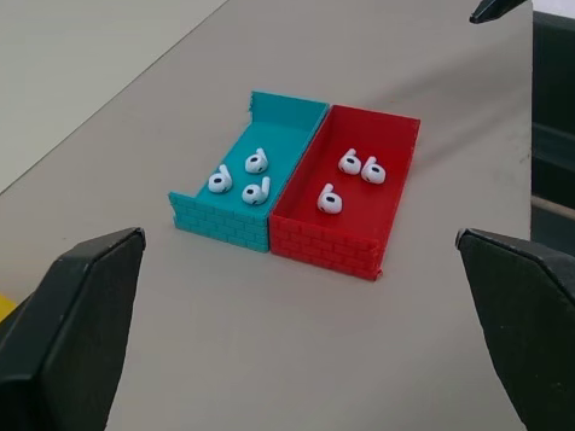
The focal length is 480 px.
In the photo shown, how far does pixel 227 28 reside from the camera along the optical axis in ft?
1.92

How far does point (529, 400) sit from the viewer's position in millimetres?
79

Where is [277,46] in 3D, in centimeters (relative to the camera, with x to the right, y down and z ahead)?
(-1.2, -19.5, 54.7)

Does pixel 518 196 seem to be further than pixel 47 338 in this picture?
Yes

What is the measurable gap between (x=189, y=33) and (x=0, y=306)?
444 mm

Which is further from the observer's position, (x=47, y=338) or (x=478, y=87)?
(x=478, y=87)

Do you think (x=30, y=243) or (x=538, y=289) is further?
(x=30, y=243)

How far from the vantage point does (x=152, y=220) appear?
0.34m

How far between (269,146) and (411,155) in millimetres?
114

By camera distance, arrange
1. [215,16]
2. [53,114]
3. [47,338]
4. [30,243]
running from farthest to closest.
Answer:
[215,16]
[53,114]
[30,243]
[47,338]

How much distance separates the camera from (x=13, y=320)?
64 millimetres

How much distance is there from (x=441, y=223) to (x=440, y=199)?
26 mm

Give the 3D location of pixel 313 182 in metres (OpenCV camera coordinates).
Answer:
(0.019, -0.024, 0.359)

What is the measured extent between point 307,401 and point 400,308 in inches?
3.15

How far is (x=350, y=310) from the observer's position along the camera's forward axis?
28.0cm

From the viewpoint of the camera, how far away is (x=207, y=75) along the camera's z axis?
497 mm

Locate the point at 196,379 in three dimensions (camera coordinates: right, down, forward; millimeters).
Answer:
(-48, 87, 246)

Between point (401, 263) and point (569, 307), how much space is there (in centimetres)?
23.7

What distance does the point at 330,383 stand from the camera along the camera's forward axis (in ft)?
0.81

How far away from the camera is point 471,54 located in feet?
1.70

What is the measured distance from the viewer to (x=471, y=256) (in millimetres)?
100

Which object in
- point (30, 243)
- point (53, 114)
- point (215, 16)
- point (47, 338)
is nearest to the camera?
point (47, 338)

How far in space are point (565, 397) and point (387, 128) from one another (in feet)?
1.08
